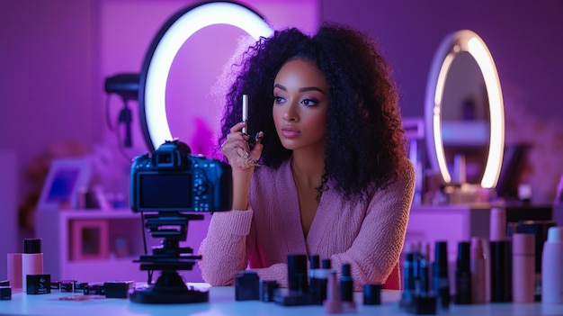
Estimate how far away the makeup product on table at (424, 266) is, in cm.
148.5
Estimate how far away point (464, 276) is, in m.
1.516
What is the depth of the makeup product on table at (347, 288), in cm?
146.4
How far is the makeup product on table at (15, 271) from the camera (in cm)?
190.6
